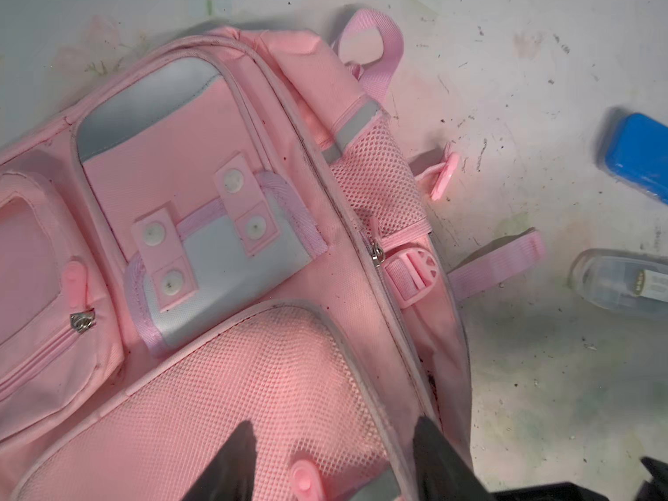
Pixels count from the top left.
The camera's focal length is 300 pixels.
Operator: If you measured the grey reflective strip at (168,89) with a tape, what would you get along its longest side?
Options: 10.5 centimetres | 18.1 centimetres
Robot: 10.5 centimetres
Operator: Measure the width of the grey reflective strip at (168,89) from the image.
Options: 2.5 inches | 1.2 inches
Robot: 1.2 inches
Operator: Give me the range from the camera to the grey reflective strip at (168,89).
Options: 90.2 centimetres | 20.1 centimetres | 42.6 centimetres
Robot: 20.1 centimetres
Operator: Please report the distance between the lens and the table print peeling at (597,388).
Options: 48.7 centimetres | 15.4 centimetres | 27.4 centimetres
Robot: 27.4 centimetres
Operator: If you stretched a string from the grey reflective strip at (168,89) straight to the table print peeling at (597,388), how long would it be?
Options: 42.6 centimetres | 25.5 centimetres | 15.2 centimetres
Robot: 42.6 centimetres
